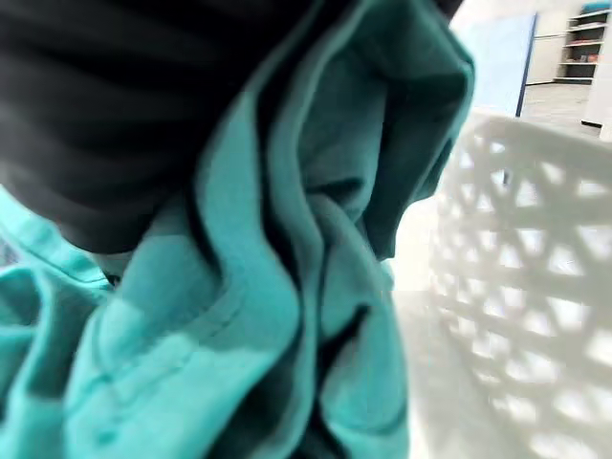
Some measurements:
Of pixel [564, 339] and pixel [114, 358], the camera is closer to pixel [114, 358].
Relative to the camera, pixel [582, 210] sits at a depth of 10.7 centimeters.
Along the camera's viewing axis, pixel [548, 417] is 12.7 centimeters out.
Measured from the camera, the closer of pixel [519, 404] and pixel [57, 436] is pixel [57, 436].
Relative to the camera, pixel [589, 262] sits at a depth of 10.7 centimeters.
